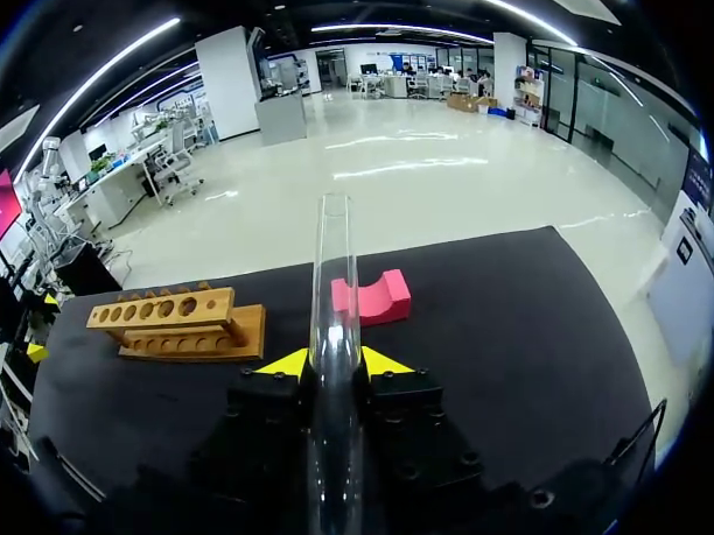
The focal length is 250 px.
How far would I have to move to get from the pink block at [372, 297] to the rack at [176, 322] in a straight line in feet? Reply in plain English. Taking depth into account, the pink block at [372, 297] and the rack at [176, 322] are 0.6 feet apart.
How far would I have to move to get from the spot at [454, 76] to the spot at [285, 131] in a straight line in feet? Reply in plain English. Taking depth into account, the spot at [454, 76] and the spot at [285, 131] are 16.0 feet apart.
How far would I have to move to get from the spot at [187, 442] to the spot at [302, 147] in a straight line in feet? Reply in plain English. Taking depth into account, the spot at [187, 442] and the spot at [302, 147] are 11.2 feet apart.
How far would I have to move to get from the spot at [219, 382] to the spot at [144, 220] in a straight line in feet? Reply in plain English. Taking depth into account, the spot at [219, 382] and the spot at [144, 220] are 10.4 feet apart.
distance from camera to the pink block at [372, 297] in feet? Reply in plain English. The camera is separated from the pink block at [372, 297] by 0.9 feet.
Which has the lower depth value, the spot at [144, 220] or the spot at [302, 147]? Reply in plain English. Checking the spot at [144, 220] against the spot at [302, 147], the one with less depth is the spot at [144, 220].
